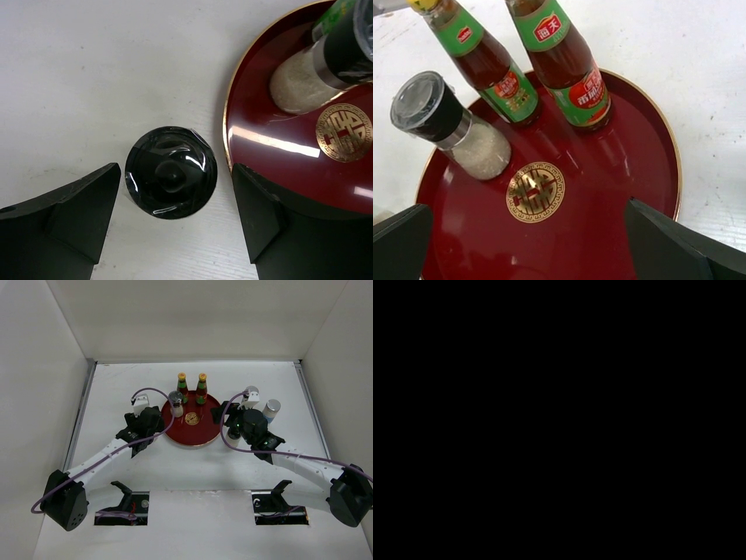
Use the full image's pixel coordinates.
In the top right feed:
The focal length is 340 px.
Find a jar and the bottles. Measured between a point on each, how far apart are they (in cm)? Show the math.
Jar: at (449, 125), depth ≈ 31.9 cm
Bottles: at (487, 59), depth ≈ 32.3 cm
Difference across the image ≈ 7.2 cm
Depth difference = 32.3 - 31.9 = 0.4 cm
Total distance = sqrt(difference across the image^2 + depth difference^2) = sqrt(7.2^2 + 0.4^2) = 7.2 cm
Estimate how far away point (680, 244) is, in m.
0.092
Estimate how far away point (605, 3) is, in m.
0.447
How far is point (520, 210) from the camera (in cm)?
36.8
